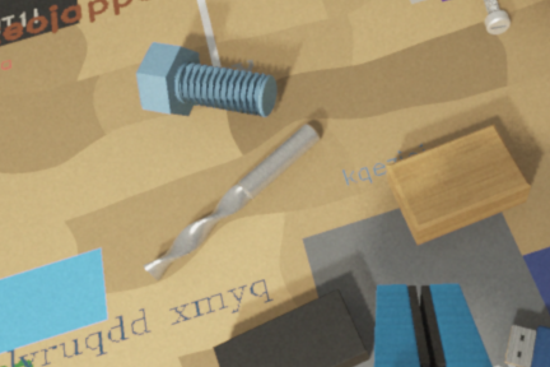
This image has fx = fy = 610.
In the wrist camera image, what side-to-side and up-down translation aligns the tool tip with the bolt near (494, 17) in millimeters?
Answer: 58mm to the right, 21mm up
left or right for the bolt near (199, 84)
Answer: Left
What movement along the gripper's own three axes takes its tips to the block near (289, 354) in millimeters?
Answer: 35mm to the left, 74mm down, 70mm forward
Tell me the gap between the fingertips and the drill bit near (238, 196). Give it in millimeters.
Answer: 152mm
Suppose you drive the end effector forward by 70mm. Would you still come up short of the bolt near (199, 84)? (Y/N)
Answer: Y
